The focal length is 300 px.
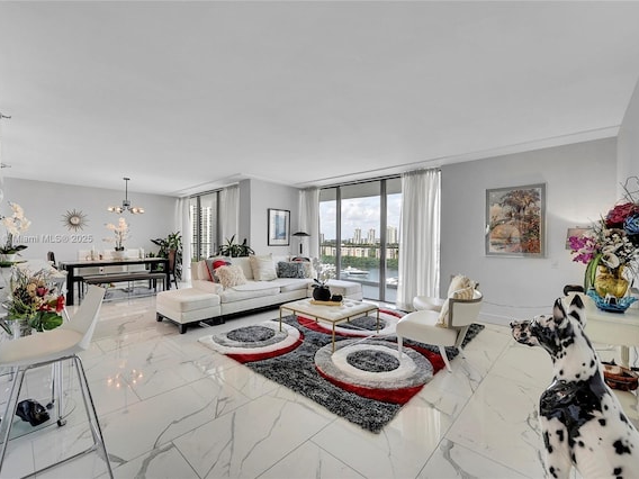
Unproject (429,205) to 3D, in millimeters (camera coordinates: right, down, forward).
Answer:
(1872, -589, 5262)

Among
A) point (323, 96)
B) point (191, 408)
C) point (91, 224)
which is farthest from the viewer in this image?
point (91, 224)

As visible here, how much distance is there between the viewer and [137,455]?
1.78 meters

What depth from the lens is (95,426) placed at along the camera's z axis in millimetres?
2035

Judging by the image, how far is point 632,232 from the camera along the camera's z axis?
6.86ft

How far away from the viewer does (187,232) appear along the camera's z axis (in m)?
8.87

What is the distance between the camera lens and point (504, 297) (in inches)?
179

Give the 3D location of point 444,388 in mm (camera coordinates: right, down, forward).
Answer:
(1093, 1307, 2690)

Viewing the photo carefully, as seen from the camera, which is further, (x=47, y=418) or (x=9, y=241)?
(x=9, y=241)

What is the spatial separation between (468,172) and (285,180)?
11.6ft

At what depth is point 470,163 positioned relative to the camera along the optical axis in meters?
4.84

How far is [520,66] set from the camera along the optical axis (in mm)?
2313

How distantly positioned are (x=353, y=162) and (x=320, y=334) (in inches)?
109

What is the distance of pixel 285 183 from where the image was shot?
6818 millimetres

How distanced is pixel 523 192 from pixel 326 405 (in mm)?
3957

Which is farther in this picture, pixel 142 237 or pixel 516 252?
pixel 142 237

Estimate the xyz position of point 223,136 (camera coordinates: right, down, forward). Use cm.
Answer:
(-124, -131, 381)

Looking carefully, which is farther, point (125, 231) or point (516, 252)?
point (125, 231)

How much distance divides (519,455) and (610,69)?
2.85 metres

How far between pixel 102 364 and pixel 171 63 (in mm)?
2887

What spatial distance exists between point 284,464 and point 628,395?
2.44 meters

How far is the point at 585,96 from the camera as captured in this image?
2816 millimetres

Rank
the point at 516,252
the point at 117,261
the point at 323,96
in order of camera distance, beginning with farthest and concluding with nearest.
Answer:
1. the point at 117,261
2. the point at 516,252
3. the point at 323,96
